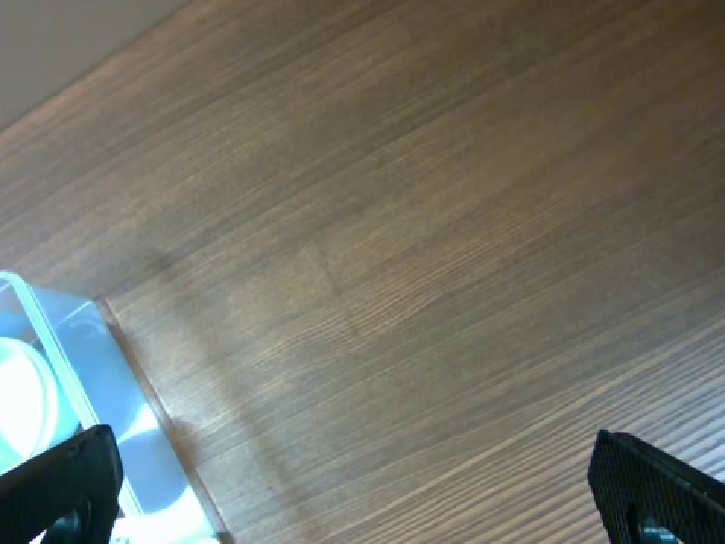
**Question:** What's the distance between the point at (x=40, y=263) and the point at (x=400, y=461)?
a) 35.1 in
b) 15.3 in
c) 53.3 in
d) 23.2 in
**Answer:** b)

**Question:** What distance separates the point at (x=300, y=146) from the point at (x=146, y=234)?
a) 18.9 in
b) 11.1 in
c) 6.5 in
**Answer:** c)

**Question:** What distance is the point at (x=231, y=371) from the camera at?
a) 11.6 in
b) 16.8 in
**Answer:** b)

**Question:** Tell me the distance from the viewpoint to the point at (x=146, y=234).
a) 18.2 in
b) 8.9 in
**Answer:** a)

